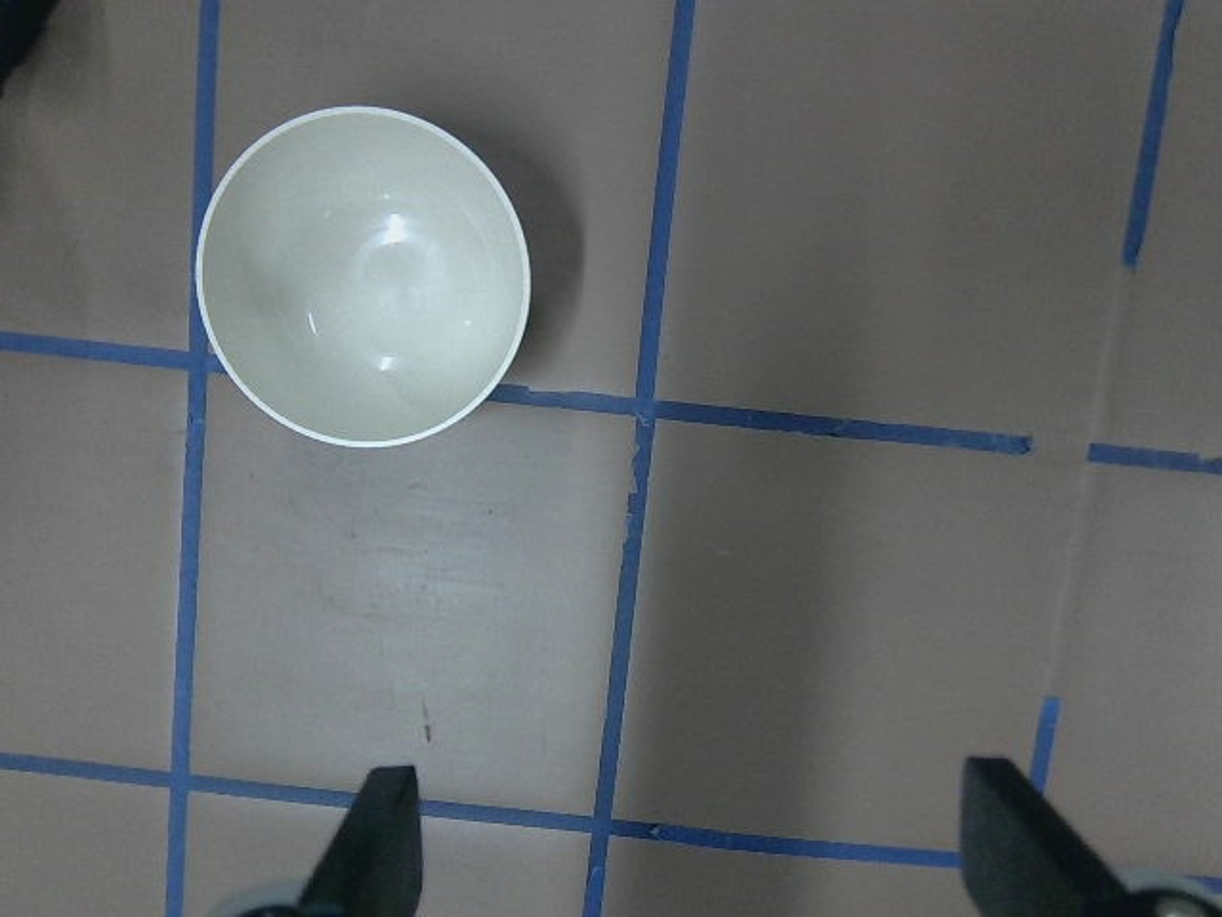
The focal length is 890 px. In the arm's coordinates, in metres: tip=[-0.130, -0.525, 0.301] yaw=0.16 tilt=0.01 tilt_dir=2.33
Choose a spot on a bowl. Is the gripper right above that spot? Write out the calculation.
Bowl: pixel (363, 266)
Going straight down, the gripper lands at: (647, 507)
Gap right in the picture ≈ -0.144 m
Gap up in the picture ≈ 0.130 m
Picture right, in the arm's axes = (cos(yaw), sin(yaw)) = (cos(0.16), sin(0.16)) = (0.987, 0.159)
Picture up, in the arm's axes = (-sin(yaw), cos(yaw)) = (-0.159, 0.987)
Move = gap right × picture right + gap up × picture up = -0.144 × (0.987, 0.159) + 0.130 × (-0.159, 0.987) = (-0.163, 0.105) m
Target = tip + move = (-0.130, -0.525) + (-0.163, 0.105) = (-0.293, -0.420) m
Distance to move = √((-0.163)² + 0.105²) = 0.194 m
Lined up (within 0.02 m)? 0.194 ≥ 0.02, so no
